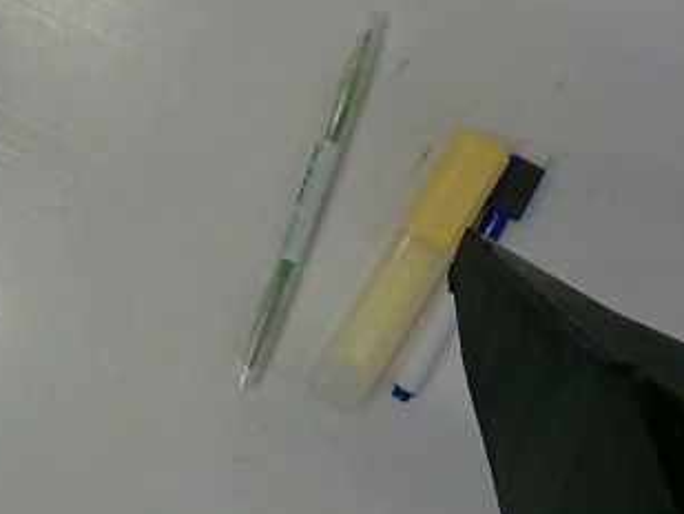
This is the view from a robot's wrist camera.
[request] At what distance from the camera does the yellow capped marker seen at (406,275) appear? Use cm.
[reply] 33.7
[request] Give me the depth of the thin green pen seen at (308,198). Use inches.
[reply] 13.4
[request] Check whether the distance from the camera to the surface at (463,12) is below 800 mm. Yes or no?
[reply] yes
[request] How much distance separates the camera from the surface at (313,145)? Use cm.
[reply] 34.1
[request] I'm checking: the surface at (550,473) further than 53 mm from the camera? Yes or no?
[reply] yes
